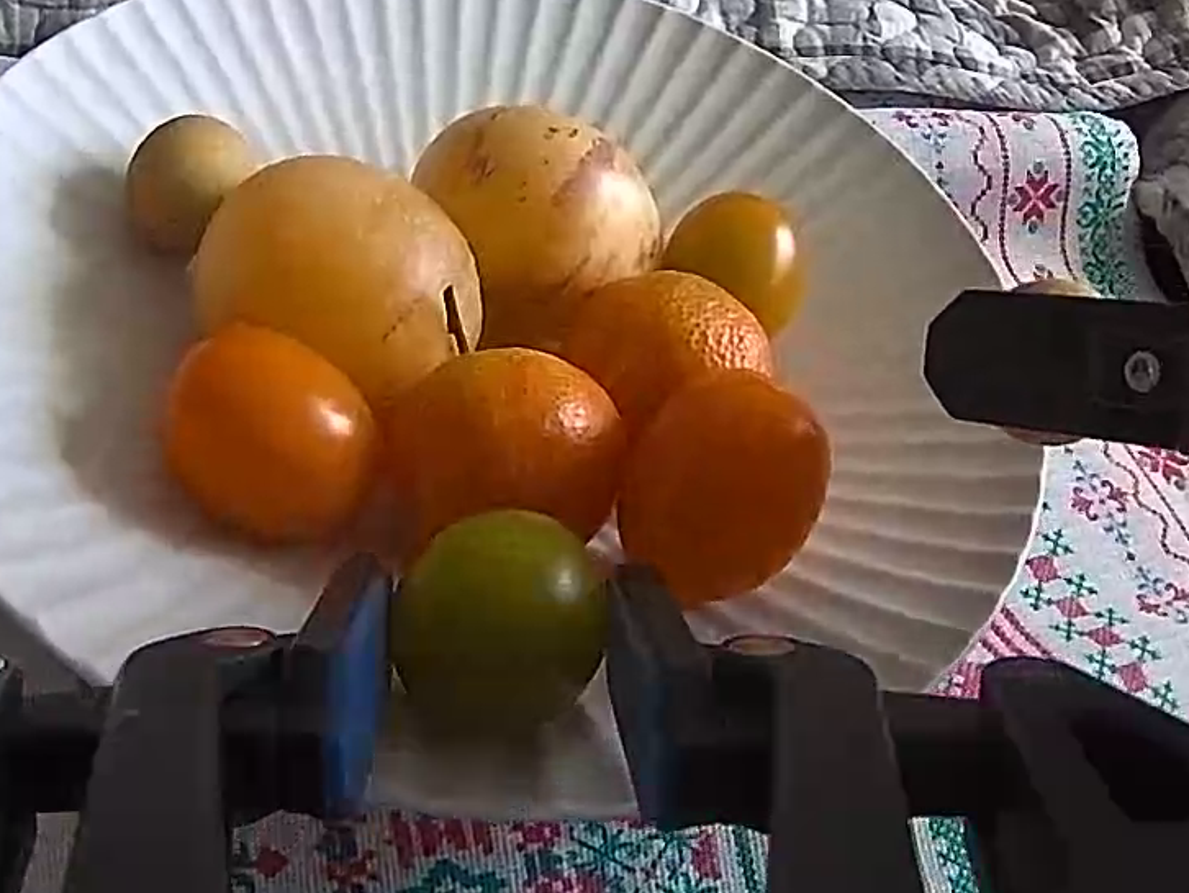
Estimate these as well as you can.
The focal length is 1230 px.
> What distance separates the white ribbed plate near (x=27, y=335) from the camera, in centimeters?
19.8 cm
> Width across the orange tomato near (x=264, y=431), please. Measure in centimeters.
3.4 cm
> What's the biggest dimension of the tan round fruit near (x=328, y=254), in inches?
1.9 in
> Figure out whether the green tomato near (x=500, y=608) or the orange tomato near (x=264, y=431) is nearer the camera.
The green tomato
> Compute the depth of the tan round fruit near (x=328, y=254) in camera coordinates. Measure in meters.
0.194 m
